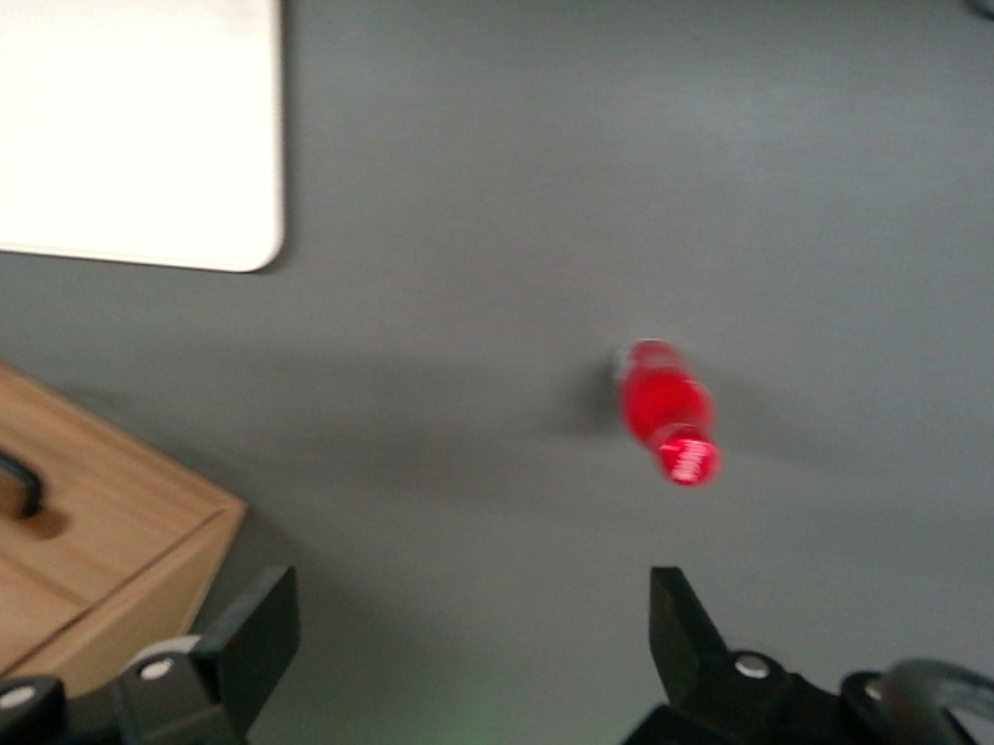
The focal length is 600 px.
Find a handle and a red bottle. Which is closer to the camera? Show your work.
Handle: pixel (11, 466), depth ≈ 41.1 cm
Red bottle: pixel (668, 410), depth ≈ 33.8 cm
Depths: 33.8 < 41.1
Closer: red bottle
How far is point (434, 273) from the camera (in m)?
0.482
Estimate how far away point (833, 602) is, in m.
0.521
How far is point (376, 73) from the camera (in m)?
0.447
